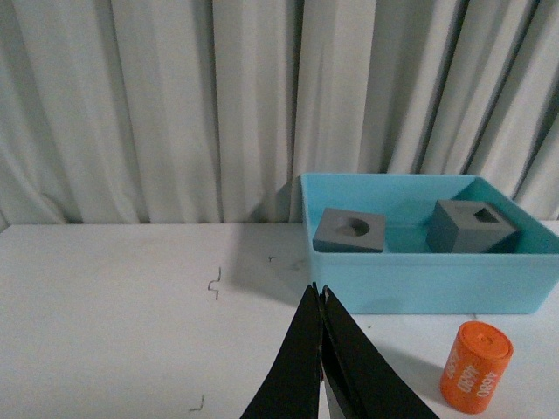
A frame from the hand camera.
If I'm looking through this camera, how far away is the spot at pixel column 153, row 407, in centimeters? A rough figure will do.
35 centimeters
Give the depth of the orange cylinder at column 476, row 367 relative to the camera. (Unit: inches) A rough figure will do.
12 inches
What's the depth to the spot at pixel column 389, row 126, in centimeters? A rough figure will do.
56 centimeters
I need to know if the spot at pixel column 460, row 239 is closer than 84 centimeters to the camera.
Yes
